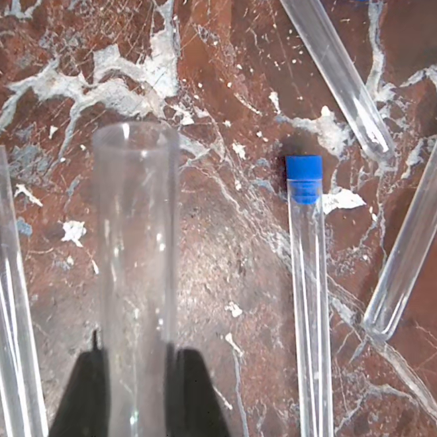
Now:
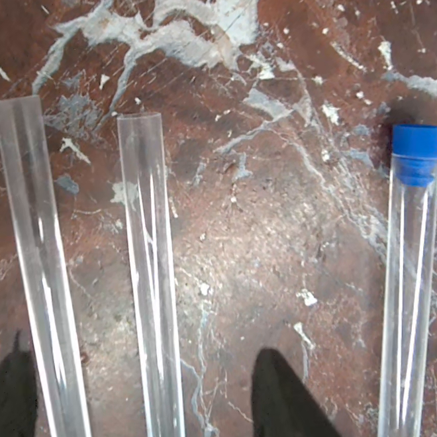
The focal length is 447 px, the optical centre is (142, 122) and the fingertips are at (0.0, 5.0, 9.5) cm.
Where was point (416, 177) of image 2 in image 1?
[306, 195]
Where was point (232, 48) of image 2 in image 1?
[159, 100]
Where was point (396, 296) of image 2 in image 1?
[302, 300]
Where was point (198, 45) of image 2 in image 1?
[131, 98]
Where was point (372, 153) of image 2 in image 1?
[272, 180]
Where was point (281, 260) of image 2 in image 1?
[210, 278]
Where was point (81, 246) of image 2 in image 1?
[35, 285]
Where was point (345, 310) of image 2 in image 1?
[265, 316]
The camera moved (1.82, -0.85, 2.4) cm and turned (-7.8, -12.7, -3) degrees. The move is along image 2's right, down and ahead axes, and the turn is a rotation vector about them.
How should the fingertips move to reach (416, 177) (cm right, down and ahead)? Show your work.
In image 1: (306, 195)
Lens distortion: small, but non-square pixels can throw off triangulation
Estimated depth ≈ 16.0 cm
Right of the camera ≈ 9.8 cm
Down from the camera ≈ 1.8 cm
From the fingertips = (right, down, depth) - fingertips = (9.8, 1.8, 16.0) - (0.0, 5.0, 9.5) = (9.8, -3.2, 6.5) cm
Between the fingers? no
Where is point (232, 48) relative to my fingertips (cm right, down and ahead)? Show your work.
In image 1: (159, 100)
Lens distortion: small
Corrected for the turn = (159, 100) rotated by (7.8, 12.7, 3) degrees = (265, 40)
Parallax in x = 265 - 232 = 33 px
Pixels from centre = 265 - 142 = 123 px
Depth = (focal length × move right - pixels from centre × move ahead) / parallax = (447 × 1.82 - 123 × 2.4) / 33 = (813.54 - 295.2) / 33 = 518.34 / 33 = 15.7 cm
Right of the camera ≈ 3.2 cm
Down from the camera ≈ -2.4 cm
From the fingertips = (right, down, depth) - fingertips = (3.2, -2.4, 15.7) - (0.0, 5.0, 9.5) = (3.2, -7.4, 6.2) cm
Between the fingers? no
